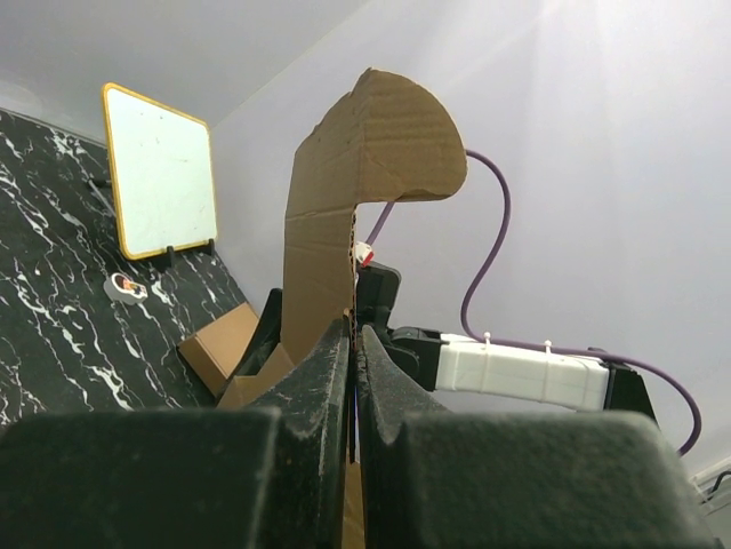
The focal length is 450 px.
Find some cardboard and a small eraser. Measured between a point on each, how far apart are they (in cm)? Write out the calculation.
Cardboard: at (214, 349), depth: about 58.0 cm
Small eraser: at (120, 288), depth: about 52.1 cm
Offset in the image plane: about 12.2 cm
Depth offset = 58.0 - 52.1 = 5.9 cm
Total distance = sqrt(offset in the image plane^2 + depth offset^2) = sqrt(12.2^2 + 5.9^2) = 13.6 cm
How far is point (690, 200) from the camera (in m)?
0.718
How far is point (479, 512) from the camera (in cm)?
2.9
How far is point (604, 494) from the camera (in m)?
0.030
